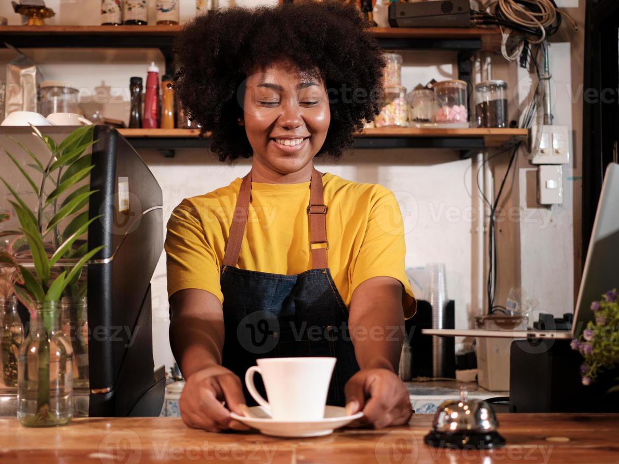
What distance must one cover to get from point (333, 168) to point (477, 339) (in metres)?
0.87

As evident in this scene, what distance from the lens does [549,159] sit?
2.71 m

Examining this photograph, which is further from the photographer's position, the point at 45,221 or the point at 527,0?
the point at 527,0

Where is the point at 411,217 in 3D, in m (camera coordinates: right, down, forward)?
(0.41, -0.06, 2.83)

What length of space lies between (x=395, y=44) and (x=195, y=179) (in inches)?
37.1

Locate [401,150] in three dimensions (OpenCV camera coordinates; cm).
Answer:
(37, -33, 284)

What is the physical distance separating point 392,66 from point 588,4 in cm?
80

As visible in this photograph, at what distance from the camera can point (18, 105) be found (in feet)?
8.13

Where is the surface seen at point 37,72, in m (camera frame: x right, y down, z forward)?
(-1.07, -0.63, 2.76)

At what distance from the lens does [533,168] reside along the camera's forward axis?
2751 mm

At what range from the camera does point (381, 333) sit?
1178 millimetres

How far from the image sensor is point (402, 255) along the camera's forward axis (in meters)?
1.35

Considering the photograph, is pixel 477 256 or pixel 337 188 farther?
pixel 477 256

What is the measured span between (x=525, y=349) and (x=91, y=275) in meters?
0.73

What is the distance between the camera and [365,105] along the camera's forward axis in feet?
5.59

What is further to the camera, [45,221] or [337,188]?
[337,188]

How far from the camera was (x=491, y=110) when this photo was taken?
2694 mm

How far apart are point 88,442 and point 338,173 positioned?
216 centimetres

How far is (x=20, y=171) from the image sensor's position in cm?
116

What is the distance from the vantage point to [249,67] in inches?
58.4

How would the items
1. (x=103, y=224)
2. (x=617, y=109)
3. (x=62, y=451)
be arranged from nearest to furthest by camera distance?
(x=62, y=451) < (x=103, y=224) < (x=617, y=109)

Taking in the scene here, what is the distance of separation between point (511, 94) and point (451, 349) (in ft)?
3.38

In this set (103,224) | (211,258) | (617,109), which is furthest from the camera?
(617,109)
